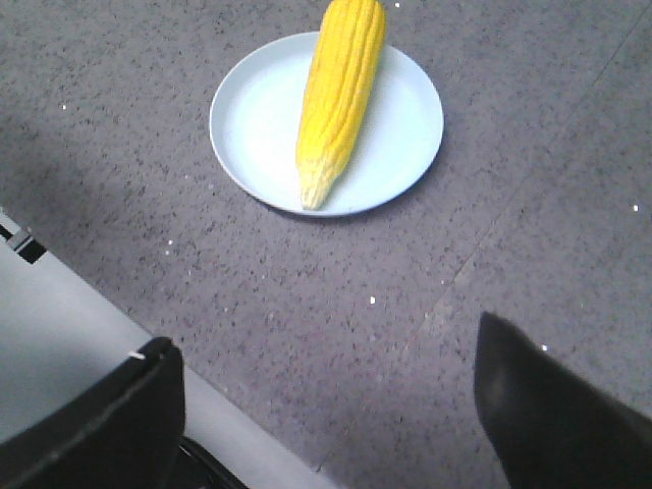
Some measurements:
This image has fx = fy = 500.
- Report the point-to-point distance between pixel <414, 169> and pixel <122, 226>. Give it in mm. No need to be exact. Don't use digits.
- two hundred twenty-three millimetres
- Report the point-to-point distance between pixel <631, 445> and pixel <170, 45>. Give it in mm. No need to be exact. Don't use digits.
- four hundred seventy-five millimetres
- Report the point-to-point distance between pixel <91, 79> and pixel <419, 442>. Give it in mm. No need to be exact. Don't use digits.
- three hundred ninety-three millimetres
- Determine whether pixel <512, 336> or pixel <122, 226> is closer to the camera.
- pixel <512, 336>
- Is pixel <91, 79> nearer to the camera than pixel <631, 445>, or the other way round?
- pixel <631, 445>
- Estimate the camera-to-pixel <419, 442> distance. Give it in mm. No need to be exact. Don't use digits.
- three hundred seven millimetres
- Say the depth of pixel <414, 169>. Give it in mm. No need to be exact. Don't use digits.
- three hundred eighty-one millimetres
